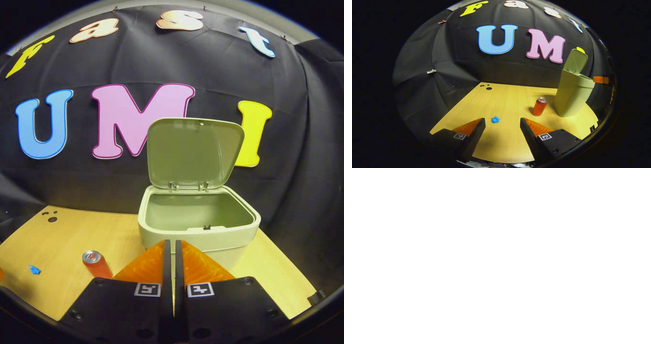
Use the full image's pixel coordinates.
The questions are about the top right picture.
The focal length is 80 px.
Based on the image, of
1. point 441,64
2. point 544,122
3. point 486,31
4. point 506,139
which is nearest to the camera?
point 506,139

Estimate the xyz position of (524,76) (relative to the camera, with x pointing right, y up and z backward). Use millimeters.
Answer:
(209, 100, -654)

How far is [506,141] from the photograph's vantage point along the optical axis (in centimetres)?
22.0

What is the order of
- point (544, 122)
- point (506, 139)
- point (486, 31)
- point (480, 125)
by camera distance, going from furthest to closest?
point (486, 31) → point (544, 122) → point (506, 139) → point (480, 125)

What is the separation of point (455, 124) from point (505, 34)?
738 millimetres

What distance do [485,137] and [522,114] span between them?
0.235 meters

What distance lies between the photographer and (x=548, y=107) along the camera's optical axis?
424mm

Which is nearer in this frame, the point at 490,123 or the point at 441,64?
the point at 490,123

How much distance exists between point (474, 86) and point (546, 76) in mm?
751

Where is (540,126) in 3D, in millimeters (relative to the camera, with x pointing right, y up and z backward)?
(68, -81, -102)

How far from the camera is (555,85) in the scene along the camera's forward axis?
2.092 feet

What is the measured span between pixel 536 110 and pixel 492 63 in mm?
536

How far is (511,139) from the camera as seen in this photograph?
226 mm

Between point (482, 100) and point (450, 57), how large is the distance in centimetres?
59.2

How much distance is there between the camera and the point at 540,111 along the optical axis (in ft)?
1.112

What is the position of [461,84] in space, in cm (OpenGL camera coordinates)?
(-43.3, 2.4, -71.2)

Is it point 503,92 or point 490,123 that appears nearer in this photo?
point 490,123

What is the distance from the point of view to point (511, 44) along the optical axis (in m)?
0.501

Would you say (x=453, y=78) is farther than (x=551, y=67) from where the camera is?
Yes

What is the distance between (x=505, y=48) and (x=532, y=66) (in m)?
0.287

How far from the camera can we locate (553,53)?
1.523 ft

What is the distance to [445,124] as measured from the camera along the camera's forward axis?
0.238 m

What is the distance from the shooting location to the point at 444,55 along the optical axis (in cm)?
51.5
